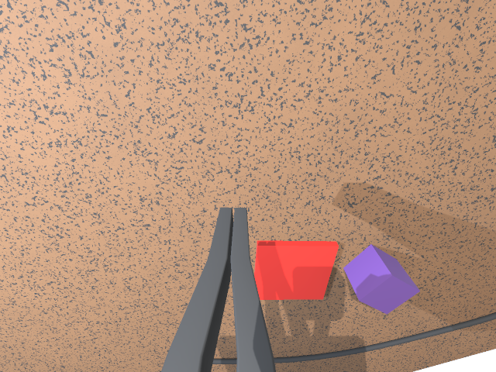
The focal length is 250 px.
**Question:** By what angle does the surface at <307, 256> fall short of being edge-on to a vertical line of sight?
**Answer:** 90 deg.

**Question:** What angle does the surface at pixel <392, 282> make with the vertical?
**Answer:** 90 deg.

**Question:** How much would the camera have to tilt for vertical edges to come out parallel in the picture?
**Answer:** 61 deg.

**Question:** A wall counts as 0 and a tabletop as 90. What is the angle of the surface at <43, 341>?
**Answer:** 90 deg.

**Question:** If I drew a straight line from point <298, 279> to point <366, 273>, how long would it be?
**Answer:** 5.6 cm.

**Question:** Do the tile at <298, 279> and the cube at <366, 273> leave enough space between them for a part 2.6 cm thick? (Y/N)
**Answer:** N.

